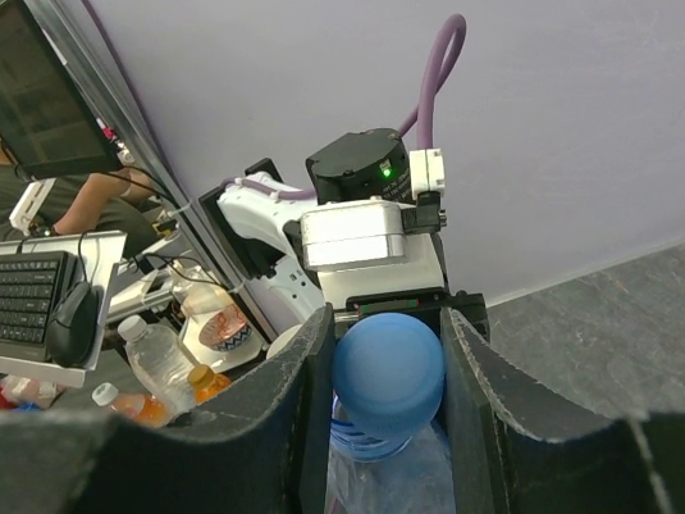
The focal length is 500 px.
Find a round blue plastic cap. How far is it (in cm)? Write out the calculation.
Pixel: (389, 359)
Edges: (387, 313), (387, 437)
Size in pixels = 437 - 313 = 124 px
True size ≈ 3.3 cm
Depth = focal length × true size / size in pixels = 500 × 3.3 / 124 = 13.3 cm
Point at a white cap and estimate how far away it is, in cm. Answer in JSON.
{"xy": [105, 394], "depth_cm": 73.0}
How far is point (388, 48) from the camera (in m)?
0.718
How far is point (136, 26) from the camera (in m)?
0.683
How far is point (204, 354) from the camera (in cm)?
100.7
